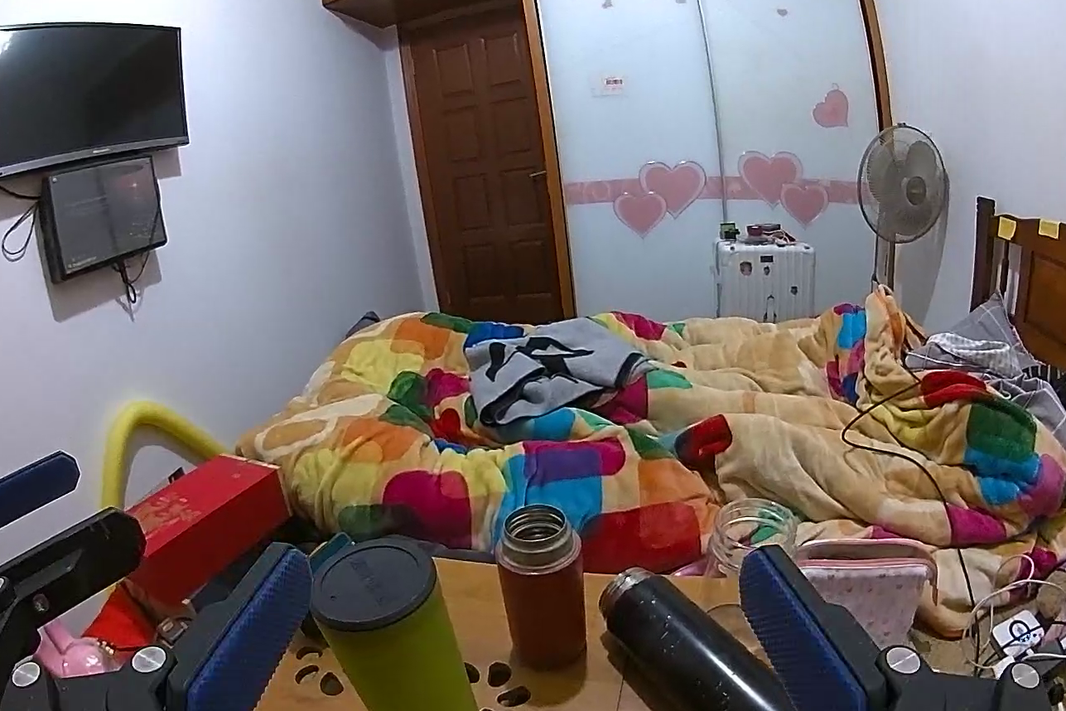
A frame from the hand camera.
If they were matching objects, which would take up fewer pixels in this wrist-camera shot, the fan or the black bottle at 707,677?

the fan

If a text caption were centered exactly between the black bottle at 707,677 and the fan, on which side of the caption would the black bottle at 707,677 be: right or left?

left

Which appears later when sweeping across the photo from left to right, the black bottle at 707,677 or the fan?

the fan

In a re-render with exponential distance fog, which would show weaker contrast, the brown bottle at 541,607 or the fan?

the fan

Reading the picture upward from its lower edge, which comes last, the fan or the black bottle at 707,677?

the fan

